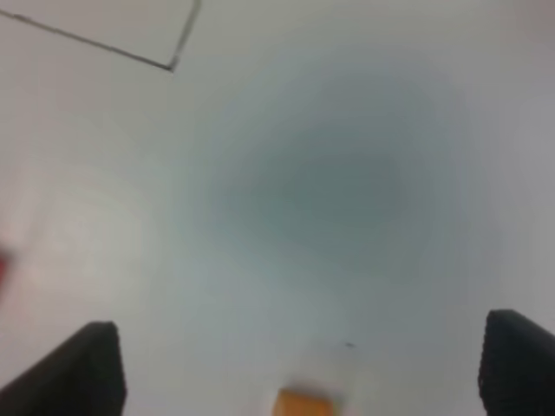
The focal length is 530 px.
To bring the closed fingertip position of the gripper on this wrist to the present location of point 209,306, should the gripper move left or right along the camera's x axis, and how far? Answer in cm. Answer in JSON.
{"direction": "left", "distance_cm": 4.7}

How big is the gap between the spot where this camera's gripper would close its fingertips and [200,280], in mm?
219

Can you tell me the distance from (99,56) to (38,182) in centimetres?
8.3

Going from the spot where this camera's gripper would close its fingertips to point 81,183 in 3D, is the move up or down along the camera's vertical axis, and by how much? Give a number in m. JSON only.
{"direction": "up", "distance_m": 0.045}

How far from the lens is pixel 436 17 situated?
353mm

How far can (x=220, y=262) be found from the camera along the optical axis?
1.097ft

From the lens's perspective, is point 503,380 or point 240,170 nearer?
point 503,380

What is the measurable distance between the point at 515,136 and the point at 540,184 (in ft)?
0.125

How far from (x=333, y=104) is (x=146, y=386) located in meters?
0.214

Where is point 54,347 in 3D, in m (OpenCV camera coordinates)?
(-0.135, 0.083, 0.319)

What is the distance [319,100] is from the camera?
0.341 metres

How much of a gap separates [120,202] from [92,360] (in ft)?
0.744

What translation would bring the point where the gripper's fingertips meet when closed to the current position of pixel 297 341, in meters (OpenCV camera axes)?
(0.009, 0.056, 0.225)

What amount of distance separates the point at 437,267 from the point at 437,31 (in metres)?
0.158

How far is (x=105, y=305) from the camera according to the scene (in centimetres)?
32.3

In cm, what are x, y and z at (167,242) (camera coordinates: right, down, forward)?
(-6.9, 2.1, 32.8)

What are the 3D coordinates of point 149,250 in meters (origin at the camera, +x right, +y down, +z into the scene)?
(-0.080, 0.025, 0.326)

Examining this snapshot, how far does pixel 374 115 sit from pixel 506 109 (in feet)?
0.311

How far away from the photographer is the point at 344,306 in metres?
0.350

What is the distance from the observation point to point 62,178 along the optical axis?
316 mm

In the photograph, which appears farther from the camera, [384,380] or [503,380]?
[384,380]

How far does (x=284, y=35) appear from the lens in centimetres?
33.6

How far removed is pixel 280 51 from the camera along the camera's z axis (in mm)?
336

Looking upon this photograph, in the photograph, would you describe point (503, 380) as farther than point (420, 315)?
No

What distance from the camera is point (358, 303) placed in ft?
1.153
